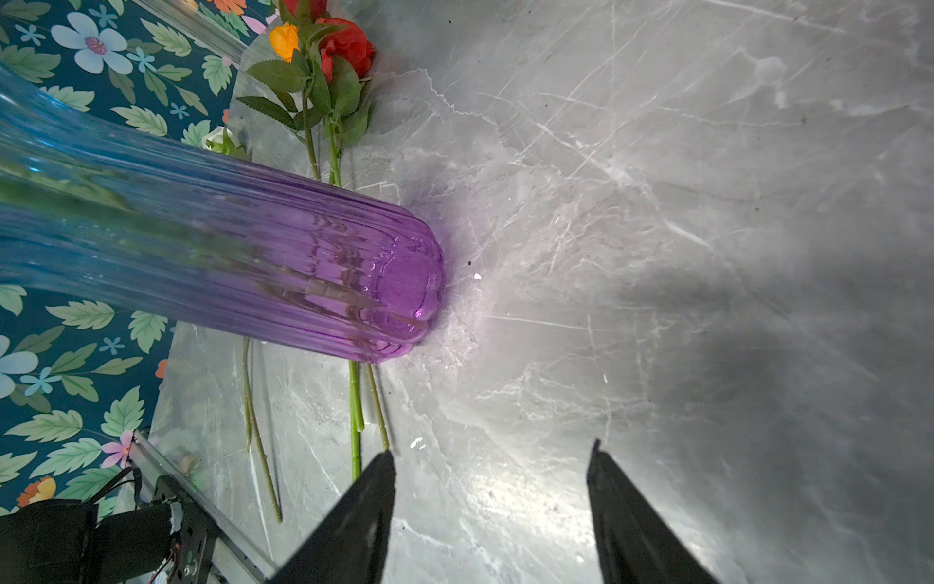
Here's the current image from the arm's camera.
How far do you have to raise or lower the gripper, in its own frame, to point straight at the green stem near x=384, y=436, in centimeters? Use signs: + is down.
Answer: 11.3
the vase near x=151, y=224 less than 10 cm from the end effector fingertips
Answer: No.
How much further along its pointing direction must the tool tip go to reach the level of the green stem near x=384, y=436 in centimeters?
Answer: 10.4
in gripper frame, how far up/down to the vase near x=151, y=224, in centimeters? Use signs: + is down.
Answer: -4.5
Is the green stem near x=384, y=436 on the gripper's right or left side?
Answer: left
